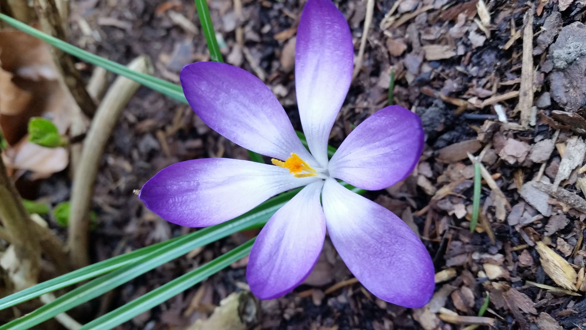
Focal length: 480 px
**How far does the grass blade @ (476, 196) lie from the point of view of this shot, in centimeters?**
about 10.1 centimeters

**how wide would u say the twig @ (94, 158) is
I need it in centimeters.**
about 0.5 centimeters

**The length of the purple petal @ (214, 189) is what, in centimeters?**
about 3.7 centimeters

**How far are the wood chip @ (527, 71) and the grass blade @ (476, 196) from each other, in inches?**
about 1.1 inches

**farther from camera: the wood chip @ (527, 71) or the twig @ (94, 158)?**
the twig

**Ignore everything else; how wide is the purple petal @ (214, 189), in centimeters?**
about 1.4 centimeters

